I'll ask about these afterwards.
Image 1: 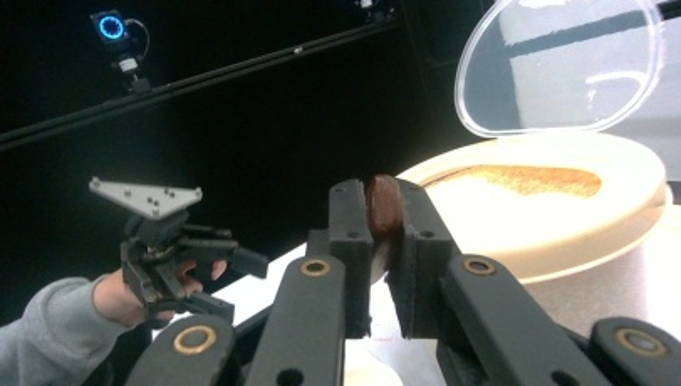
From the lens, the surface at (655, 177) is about 0.21 m away.
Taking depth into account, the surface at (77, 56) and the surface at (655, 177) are 1.23 m apart.
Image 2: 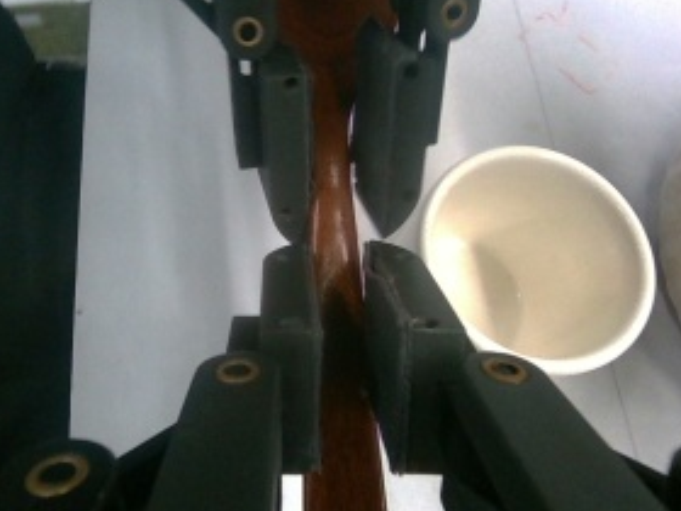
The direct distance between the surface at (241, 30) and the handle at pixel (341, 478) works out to 0.08 m.
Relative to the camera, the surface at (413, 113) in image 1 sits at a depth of 1.58 m.
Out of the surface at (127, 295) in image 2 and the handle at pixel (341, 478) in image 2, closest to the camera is the handle at pixel (341, 478) in image 2.
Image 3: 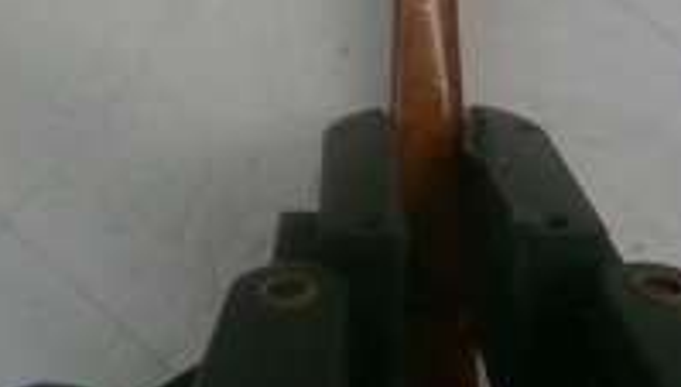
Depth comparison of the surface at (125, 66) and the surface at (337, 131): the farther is the surface at (125, 66).
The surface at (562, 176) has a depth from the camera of 0.08 m.
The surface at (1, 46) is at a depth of 0.12 m.
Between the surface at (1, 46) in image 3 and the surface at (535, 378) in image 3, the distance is 0.10 m.
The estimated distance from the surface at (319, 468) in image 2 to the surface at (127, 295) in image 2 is 0.14 m.
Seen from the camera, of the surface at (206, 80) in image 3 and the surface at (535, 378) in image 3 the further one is the surface at (206, 80) in image 3.
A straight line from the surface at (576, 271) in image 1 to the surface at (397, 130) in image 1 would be 1.41 m long.
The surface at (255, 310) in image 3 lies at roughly 0.07 m from the camera.
